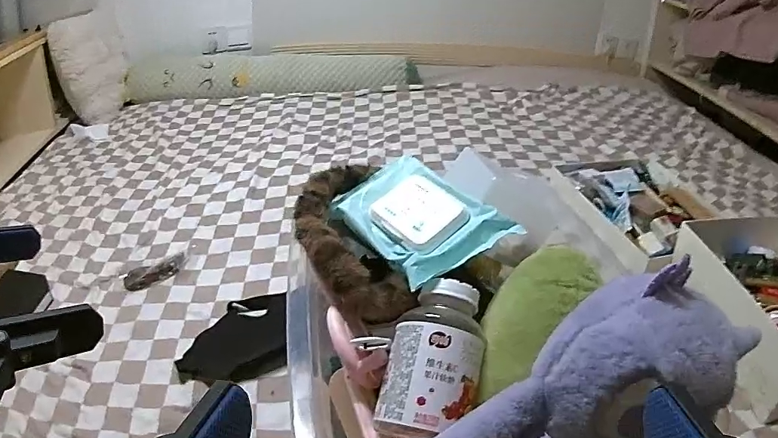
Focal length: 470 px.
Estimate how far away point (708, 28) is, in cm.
119.7
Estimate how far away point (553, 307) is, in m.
0.320
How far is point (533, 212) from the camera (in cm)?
43.1
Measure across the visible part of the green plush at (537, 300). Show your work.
True size ~ 11.7 cm
Edge pixels: (482, 369), (579, 250)
Size in the image = sqrt((579 - 482)**2 + (369 - 250)**2) = 154 px
